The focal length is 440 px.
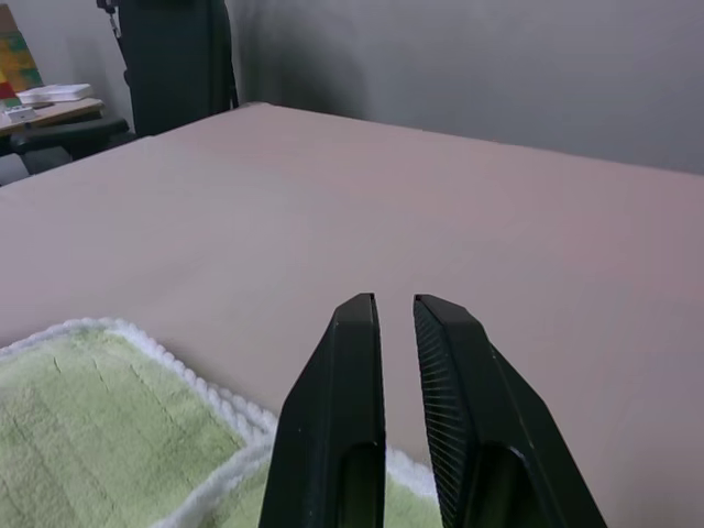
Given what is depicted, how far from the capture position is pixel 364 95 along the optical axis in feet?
2.834

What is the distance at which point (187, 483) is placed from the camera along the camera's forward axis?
172 millimetres

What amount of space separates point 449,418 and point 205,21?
0.966 metres

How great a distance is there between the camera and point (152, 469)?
0.586 ft

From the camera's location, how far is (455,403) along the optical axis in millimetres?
64

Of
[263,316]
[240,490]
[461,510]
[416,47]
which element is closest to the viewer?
[461,510]

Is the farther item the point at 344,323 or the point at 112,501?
the point at 112,501

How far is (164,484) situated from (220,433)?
0.094 ft

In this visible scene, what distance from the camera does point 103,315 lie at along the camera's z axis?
0.897ft

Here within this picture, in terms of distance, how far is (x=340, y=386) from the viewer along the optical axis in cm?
6.4

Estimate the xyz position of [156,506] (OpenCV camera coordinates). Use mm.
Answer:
(-73, 94, 165)

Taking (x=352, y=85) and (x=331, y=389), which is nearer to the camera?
(x=331, y=389)

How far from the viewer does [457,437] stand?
62 millimetres

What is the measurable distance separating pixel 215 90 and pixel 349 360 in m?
0.904

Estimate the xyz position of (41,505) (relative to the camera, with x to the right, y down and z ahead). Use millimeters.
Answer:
(-122, 96, 171)

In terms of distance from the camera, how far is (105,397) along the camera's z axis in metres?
0.214

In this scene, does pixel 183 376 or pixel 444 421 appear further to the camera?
pixel 183 376

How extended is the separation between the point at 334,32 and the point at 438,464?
92.0 centimetres

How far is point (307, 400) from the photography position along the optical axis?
0.211 ft

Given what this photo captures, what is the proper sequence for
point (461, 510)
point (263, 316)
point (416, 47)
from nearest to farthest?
point (461, 510)
point (263, 316)
point (416, 47)

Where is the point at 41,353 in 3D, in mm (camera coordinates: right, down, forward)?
(-174, 51, 244)

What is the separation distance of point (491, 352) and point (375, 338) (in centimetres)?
1.9

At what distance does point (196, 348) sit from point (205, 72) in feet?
2.552
